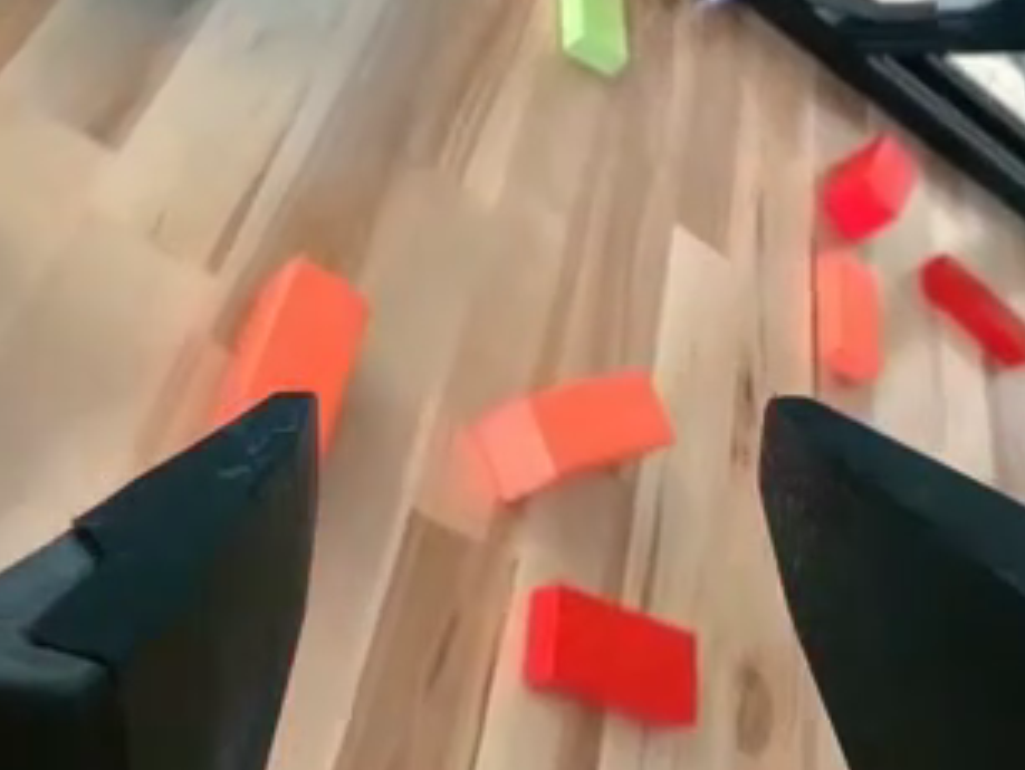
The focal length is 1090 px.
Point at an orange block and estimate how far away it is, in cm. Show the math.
Position in the image: (303, 333)
Endpoints: (240, 335), (349, 367)
Apparent size = √((349 − 240)² + (367 − 335)²) = 114 px
True size ≈ 3.4 cm
Distance from the camera = focal length × true size ÷ apparent size = 1090 × 3.4 ÷ 114 = 32.5 cm
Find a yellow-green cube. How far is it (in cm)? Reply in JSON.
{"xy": [594, 5], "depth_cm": 52.9}
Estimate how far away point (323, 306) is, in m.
0.33
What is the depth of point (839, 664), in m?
0.09
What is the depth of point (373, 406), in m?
0.36
